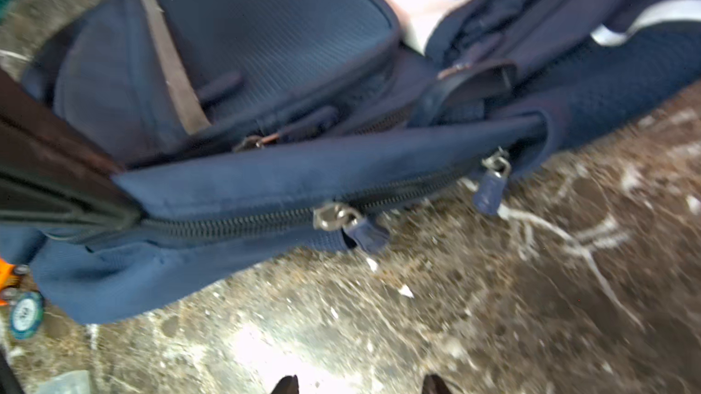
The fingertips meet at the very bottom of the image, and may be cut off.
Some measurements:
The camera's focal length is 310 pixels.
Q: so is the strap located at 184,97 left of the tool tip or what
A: Yes.
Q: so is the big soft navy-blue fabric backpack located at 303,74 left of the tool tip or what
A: Yes.
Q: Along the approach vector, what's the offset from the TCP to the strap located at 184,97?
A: I'd say 148 mm.
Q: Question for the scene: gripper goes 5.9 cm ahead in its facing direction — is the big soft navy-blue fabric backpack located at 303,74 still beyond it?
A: Yes.
